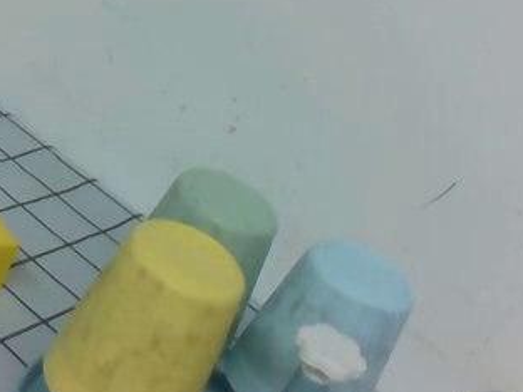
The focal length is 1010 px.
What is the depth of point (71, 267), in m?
0.588
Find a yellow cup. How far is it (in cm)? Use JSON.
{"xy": [131, 361], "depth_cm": 37.4}
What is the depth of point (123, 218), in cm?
65.5
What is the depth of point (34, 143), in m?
0.690
